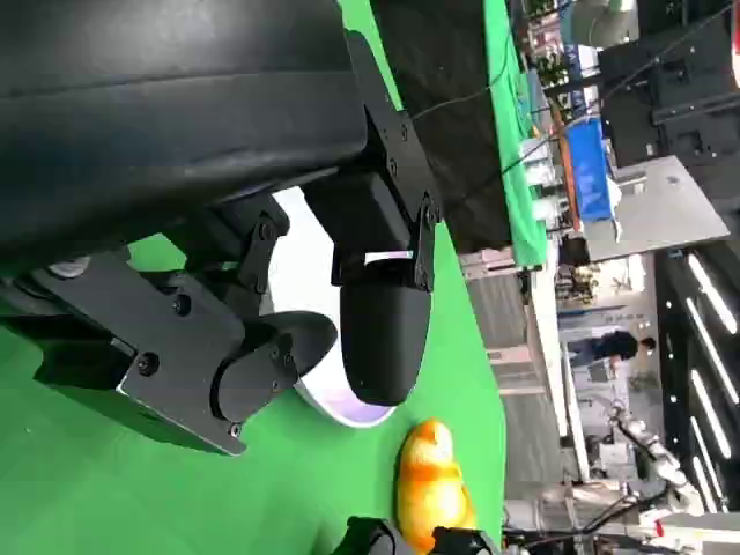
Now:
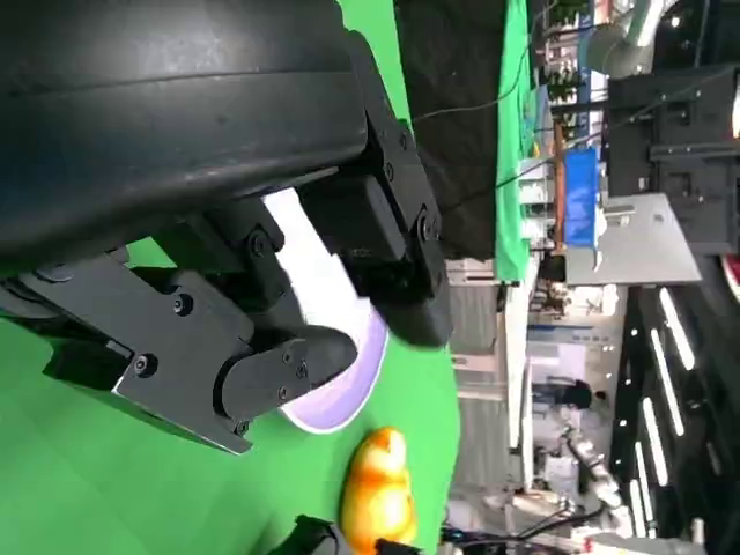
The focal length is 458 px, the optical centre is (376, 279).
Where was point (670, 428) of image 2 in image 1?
[724, 397]
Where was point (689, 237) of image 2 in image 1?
[709, 194]
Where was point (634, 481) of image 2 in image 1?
[695, 458]
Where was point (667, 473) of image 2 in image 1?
[730, 445]
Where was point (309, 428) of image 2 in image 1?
[352, 423]
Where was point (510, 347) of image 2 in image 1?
[543, 334]
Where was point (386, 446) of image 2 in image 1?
[432, 438]
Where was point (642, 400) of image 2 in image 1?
[689, 373]
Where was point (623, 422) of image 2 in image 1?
[674, 398]
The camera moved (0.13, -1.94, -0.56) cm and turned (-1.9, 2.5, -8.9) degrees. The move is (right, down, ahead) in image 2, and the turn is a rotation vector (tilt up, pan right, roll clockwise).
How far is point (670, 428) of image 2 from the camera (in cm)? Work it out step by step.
Same point in image 1: (724, 397)
Lens distortion: small
Corrected for the turn = (724, 397) rotated by (1.9, -2.5, 8.9) degrees = (670, 426)
Parallax in y = 426 - 428 = -2 px, too small to triangulate
Depth by eye ≈ 455.7 cm
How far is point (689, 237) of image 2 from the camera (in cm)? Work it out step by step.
Same point in image 1: (709, 194)
Lens distortion: small
Corrected for the turn = (709, 194) rotated by (1.9, -2.5, 8.9) degrees = (691, 231)
Parallax in y = 231 - 237 = -6 px, too small to triangulate
Depth by eye ≈ 206.3 cm
